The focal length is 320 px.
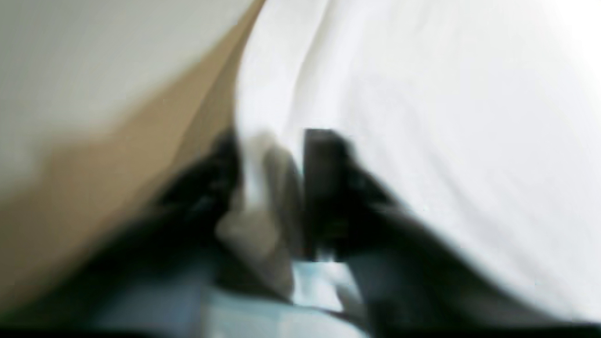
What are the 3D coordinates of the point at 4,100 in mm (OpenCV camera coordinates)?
(-95, -22, 94)

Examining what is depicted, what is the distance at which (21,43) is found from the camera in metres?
0.10

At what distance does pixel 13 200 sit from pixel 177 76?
2.78 inches

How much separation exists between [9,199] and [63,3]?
71mm

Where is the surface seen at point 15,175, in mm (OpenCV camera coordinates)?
(-91, 2, 94)

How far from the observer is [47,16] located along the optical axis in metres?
0.10

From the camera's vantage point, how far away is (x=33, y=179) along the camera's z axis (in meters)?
0.10

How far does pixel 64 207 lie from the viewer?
3.90 inches

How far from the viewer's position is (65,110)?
10.4 cm

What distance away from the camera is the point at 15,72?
0.10 m

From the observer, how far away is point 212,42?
0.451 feet

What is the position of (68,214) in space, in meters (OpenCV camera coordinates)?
(-0.076, 0.015, 0.099)

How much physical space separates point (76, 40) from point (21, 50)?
0.67 inches

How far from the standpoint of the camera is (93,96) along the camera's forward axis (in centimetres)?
10.9

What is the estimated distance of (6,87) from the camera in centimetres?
9.5

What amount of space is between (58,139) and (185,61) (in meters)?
0.06

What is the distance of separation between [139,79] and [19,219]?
0.06m
